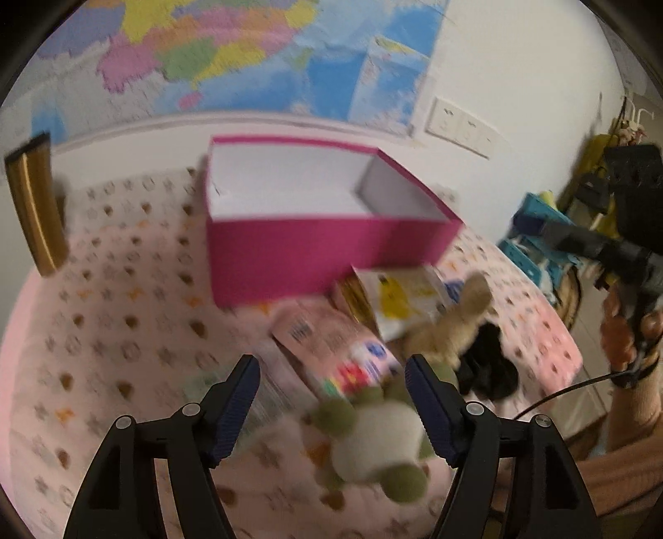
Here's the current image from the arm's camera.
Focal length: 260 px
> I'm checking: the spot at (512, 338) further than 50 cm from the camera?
no
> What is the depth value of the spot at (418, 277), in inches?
11.7 in
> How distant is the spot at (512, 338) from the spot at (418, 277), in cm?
18.6 cm
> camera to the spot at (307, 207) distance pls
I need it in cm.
40.4 cm
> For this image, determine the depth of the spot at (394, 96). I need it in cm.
36.2 cm
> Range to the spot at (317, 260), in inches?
9.4 in
